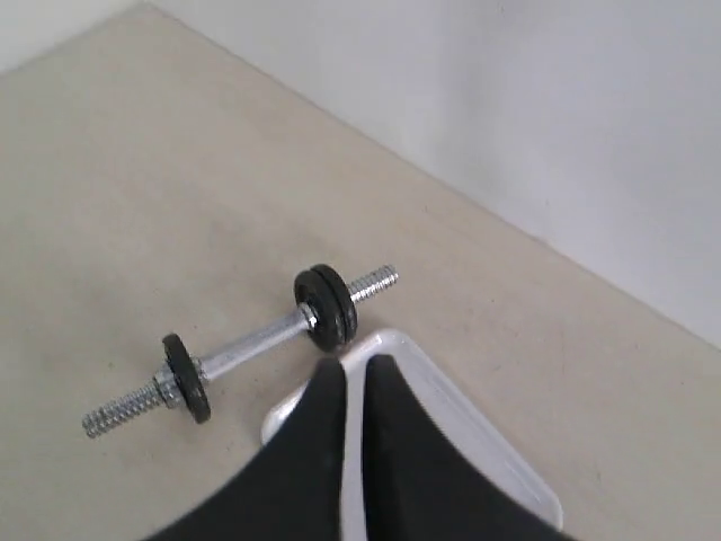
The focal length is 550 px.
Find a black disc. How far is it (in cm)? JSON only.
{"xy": [181, 365], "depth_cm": 53.8}
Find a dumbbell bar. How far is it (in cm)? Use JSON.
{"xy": [323, 312], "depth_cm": 59.4}
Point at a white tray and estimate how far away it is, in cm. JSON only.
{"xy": [464, 425], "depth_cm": 58.5}
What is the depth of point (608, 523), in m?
0.534
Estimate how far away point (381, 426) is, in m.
0.091
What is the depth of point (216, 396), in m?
0.604
